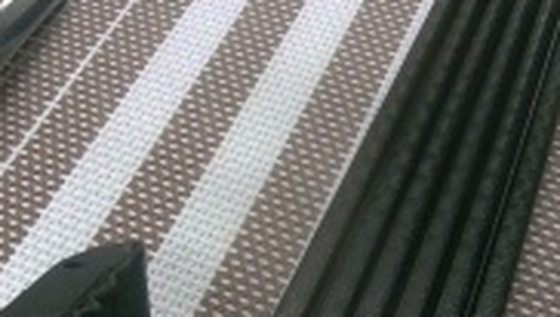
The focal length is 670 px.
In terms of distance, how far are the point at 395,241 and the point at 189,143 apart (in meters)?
0.044

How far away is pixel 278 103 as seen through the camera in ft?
0.429

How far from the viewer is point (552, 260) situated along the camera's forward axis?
10.6 centimetres

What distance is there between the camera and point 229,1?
14.8 cm

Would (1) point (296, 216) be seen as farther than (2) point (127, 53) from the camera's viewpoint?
No

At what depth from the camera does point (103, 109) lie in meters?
0.134

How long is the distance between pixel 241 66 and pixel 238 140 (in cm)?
1.8

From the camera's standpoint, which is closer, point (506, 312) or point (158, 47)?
point (506, 312)

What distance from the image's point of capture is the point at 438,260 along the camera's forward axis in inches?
4.10

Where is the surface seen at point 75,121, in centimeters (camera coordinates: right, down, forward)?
(-3.8, -0.7, 13.3)

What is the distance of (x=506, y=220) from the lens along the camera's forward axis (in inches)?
4.28

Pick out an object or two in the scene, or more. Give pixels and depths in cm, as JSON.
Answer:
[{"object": "chopsticks", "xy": [420, 278], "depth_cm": 10.3}]

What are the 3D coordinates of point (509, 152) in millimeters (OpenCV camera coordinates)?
(41, -1, 116)

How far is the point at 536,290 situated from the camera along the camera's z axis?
0.103 meters

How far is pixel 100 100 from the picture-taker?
0.135 m

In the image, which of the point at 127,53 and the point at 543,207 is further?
the point at 127,53

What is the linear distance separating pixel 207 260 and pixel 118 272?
0.110 ft

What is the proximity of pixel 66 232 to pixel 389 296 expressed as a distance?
2.23 inches
